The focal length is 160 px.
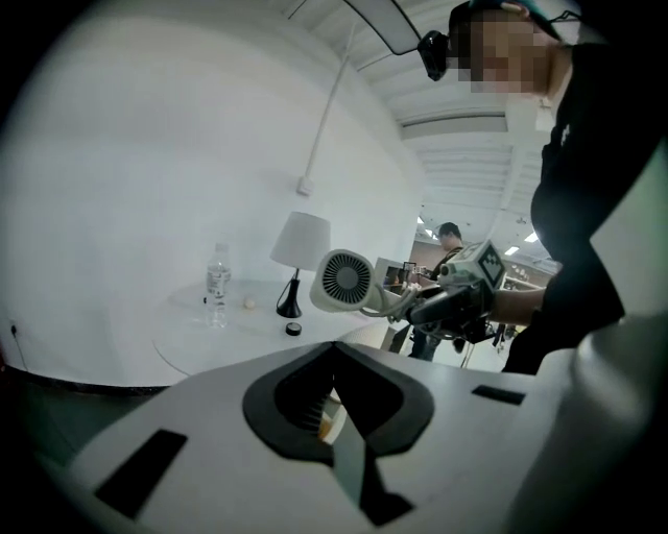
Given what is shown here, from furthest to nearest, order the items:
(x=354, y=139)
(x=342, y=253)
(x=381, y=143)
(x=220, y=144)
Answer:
(x=381, y=143), (x=354, y=139), (x=220, y=144), (x=342, y=253)

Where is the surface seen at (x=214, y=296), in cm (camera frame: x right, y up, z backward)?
(-29.6, -7.8, -33.8)

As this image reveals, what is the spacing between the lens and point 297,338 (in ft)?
1.43

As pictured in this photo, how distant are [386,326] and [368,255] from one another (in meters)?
0.77

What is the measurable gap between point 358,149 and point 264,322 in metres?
1.31

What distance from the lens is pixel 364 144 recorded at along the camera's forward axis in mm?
1086

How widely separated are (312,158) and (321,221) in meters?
0.62

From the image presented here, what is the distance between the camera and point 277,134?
671 mm

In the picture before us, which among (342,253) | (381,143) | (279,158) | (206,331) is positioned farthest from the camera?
(381,143)

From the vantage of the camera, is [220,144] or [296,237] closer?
[296,237]

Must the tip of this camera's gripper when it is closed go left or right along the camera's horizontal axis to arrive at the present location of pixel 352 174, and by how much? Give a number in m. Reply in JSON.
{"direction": "right", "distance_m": 0.139}

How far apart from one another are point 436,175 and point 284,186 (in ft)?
8.41

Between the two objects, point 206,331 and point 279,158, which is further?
point 279,158

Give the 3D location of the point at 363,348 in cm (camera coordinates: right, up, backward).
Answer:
(2.1, -5.6, -9.7)

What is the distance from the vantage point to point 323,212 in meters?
1.00

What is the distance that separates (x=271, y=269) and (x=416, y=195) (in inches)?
83.99

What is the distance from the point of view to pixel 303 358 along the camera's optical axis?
0.273 feet

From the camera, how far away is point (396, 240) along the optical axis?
1.77 m

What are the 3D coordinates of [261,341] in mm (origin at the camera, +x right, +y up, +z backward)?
(-190, -204, -378)

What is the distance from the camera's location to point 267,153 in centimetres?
67.8

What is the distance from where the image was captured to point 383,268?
1498mm

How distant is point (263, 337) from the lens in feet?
1.30

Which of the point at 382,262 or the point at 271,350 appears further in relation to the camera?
the point at 382,262

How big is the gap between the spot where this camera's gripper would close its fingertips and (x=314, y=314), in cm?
53.6

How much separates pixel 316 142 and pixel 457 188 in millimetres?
2644

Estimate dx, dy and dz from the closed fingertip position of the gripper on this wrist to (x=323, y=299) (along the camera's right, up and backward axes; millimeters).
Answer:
(-18, 16, -60)

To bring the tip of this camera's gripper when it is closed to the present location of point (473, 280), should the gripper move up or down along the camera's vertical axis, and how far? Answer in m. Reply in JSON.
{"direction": "up", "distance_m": 0.032}
